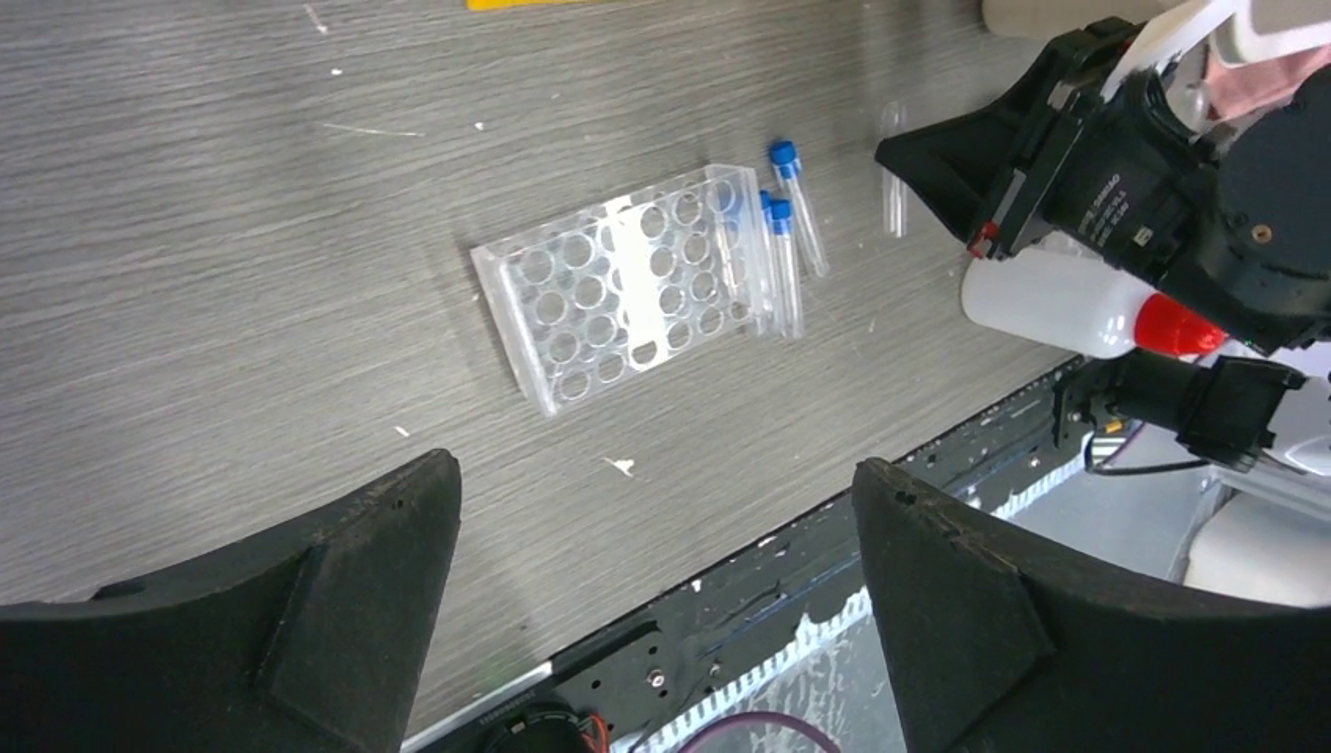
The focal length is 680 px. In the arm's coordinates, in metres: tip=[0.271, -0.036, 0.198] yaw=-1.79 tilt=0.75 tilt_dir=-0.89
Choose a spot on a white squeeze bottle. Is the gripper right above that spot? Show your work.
White squeeze bottle: pixel (1064, 301)
Where the gripper would land: (450, 309)
Offset right in the image ≈ 0.359 m
Offset up in the image ≈ -0.019 m
Image right, in the arm's axes = (cos(yaw), sin(yaw)) = (cos(-1.79), sin(-1.79)) = (-0.217, -0.976)
Image up, in the arm's axes = (-sin(yaw), cos(yaw)) = (0.976, -0.217)
Move = offset right · image right + offset up · image up = 0.359 · (-0.217, -0.976) + (-0.019) · (0.976, -0.217) = (-0.096, -0.346) m
Goal = tip + move = (0.271, -0.036) + (-0.096, -0.346) = (0.175, -0.382) m
Length of the move = √((-0.096)² + (-0.346)²) = 0.359 m
Lined up (within 0.02 m)? 0.359 ≥ 0.02, so no
